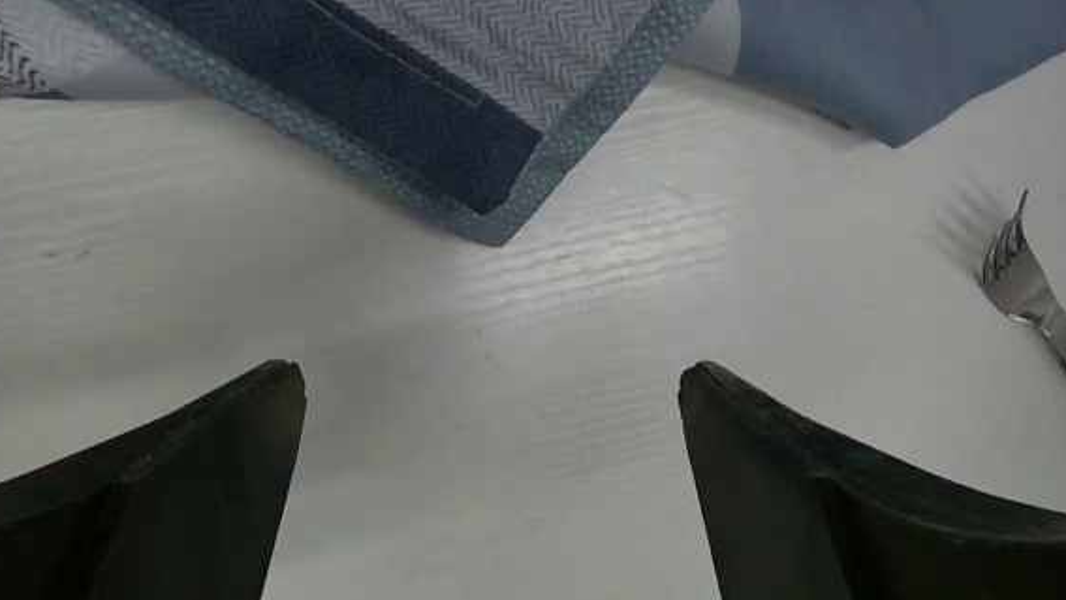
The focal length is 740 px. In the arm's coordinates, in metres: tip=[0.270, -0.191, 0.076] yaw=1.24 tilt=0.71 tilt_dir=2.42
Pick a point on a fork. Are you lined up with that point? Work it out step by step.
Fork: pixel (1014, 283)
Going straight down, the gripper lands at: (429, 300)
Gap right in the image: about 0.224 m
Gap up in the image: about -0.012 m (measured parallel to the ground, though from here the point appears above the landing spot)
Image right, in the arm's axes = (cos(yaw), sin(yaw)) = (cos(1.24), sin(1.24)) = (0.325, 0.946)
Image up, in the arm's axes = (-sin(yaw), cos(yaw)) = (-0.946, 0.325)
Move = gap right * image right + gap up * image up = 0.224 * (0.325, 0.946) + (-0.012) * (-0.946, 0.325) = (0.084, 0.208) m
Goal = tip + move = (0.270, -0.191) + (0.084, 0.208) = (0.354, 0.017) m
Length of the move = sqrt(0.084^2 + 0.208^2) = 0.224 m
Lined up (within 0.02 m)? 0.224 >= 0.02, so no
